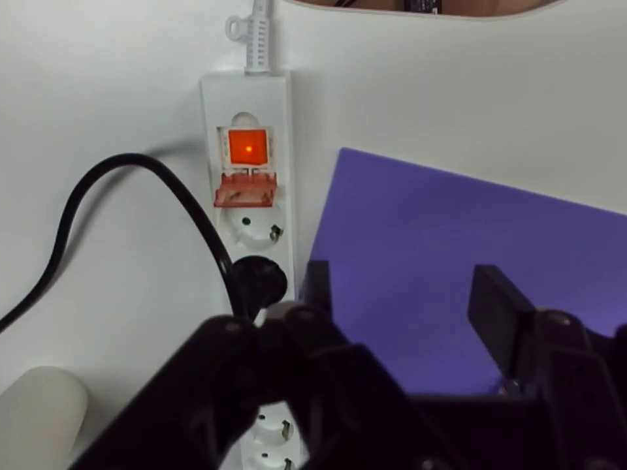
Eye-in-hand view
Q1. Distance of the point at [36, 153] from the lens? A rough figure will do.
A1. 0.32 m

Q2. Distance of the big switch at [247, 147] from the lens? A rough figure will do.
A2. 0.28 m

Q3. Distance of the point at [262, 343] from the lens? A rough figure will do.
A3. 0.12 m

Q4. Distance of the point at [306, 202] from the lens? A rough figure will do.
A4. 0.33 m

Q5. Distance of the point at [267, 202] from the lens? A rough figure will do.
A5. 0.28 m

